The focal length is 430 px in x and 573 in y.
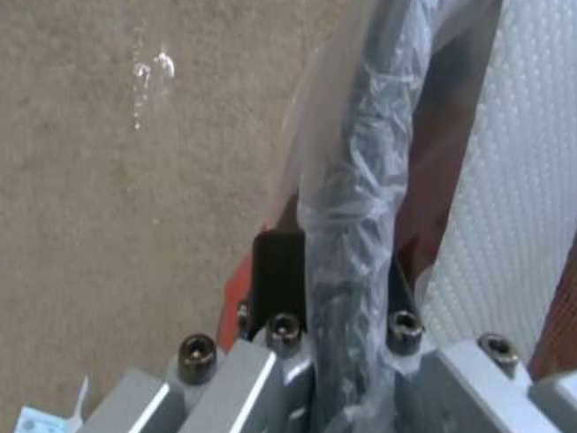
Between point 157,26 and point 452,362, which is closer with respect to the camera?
point 452,362

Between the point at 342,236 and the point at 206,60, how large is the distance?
41.9 centimetres

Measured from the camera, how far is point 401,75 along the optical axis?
0.10 metres

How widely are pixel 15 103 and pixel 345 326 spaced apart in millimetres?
415

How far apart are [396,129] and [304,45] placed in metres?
0.46

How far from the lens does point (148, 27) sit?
46.8cm

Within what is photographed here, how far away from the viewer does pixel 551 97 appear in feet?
0.40

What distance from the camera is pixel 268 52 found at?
514mm

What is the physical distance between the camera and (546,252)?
0.497 feet

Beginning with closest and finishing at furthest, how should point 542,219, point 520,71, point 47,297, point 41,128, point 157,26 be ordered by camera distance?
point 520,71 → point 542,219 → point 47,297 → point 41,128 → point 157,26

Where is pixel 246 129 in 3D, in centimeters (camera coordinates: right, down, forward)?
(-4.5, -7.1, 47.3)

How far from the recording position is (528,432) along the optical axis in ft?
0.23

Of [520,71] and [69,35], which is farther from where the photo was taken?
[69,35]

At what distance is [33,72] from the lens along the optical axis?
16.17 inches

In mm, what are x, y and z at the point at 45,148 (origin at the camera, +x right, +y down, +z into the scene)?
(-225, -48, 394)

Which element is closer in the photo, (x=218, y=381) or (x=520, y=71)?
(x=218, y=381)

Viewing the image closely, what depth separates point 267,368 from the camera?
0.271ft

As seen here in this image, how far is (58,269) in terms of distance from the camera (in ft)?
1.21

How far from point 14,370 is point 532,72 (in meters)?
0.38

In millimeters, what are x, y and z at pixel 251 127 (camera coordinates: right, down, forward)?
(-40, -73, 476)

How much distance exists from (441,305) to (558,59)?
0.06 meters

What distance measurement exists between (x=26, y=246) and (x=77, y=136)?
0.09 metres

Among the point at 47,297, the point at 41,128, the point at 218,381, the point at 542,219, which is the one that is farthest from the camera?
the point at 41,128
